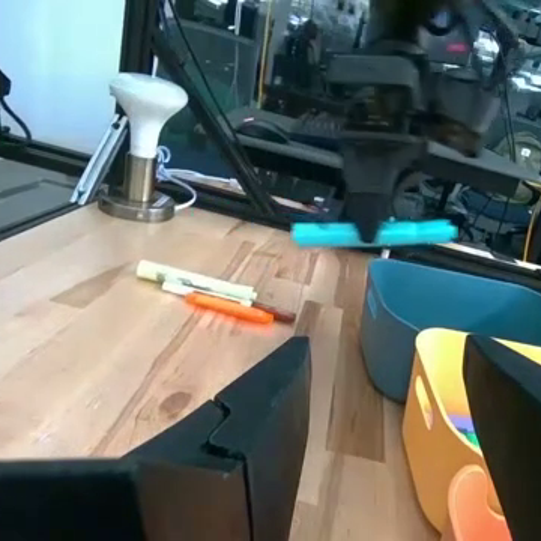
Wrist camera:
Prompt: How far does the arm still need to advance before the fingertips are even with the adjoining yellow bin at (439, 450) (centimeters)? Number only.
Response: 13.3

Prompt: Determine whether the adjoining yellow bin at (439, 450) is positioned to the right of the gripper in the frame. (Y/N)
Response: Y.

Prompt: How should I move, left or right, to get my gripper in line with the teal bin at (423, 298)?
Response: right

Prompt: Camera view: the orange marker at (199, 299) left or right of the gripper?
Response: left

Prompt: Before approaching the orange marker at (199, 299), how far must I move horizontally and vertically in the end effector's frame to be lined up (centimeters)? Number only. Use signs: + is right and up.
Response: (-15.0, -13.7)

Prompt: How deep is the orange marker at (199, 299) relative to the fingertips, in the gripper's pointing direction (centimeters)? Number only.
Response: 34.2

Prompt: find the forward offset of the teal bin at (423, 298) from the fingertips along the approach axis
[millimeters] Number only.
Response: 373

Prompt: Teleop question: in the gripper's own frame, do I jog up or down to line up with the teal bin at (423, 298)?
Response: down

